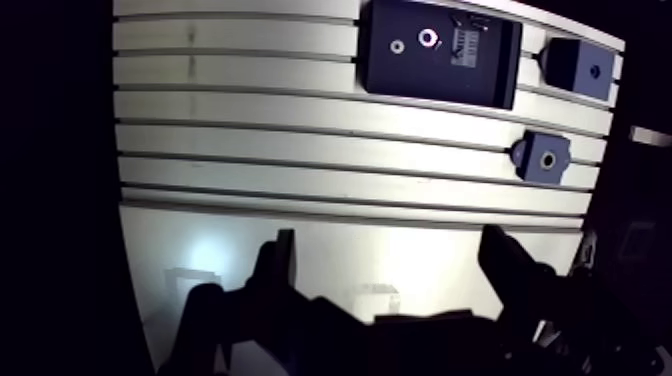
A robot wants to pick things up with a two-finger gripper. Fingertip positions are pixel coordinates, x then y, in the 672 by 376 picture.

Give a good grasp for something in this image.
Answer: [[573, 97], [582, 38]]

